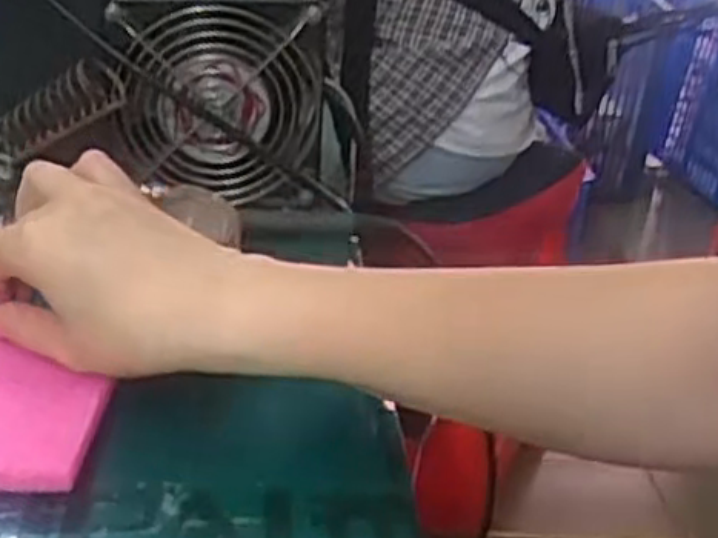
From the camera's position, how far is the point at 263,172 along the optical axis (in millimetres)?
587

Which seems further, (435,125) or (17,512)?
(435,125)

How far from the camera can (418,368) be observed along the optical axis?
40.0cm

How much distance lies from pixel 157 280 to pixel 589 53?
1003mm

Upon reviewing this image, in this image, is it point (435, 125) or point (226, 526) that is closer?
point (226, 526)

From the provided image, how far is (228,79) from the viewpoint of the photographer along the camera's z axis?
558 millimetres

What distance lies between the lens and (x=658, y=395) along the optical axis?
393 millimetres

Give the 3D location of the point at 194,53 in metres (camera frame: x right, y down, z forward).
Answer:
(-0.089, -0.117, 0.550)

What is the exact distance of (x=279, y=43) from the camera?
55.6cm

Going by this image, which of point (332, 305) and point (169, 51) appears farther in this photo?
point (169, 51)

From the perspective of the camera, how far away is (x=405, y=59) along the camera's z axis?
1109 millimetres

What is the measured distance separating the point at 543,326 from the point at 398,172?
75.7 cm

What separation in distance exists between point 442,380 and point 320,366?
4.8 centimetres

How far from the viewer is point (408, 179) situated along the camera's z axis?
1.159 metres

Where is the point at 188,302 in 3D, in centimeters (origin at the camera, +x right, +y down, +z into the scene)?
(-6.6, 1.3, 39.1)

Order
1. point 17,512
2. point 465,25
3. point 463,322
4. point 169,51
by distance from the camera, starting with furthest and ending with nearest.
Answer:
point 465,25
point 169,51
point 463,322
point 17,512

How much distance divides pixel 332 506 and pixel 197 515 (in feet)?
0.168

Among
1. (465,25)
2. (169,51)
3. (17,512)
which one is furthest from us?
(465,25)

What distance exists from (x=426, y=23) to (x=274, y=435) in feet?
2.524

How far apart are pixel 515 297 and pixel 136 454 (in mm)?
164

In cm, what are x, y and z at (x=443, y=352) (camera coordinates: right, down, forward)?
(3.2, 3.3, 40.0)

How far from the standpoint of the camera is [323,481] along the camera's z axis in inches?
15.69

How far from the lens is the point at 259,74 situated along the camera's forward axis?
0.561 metres
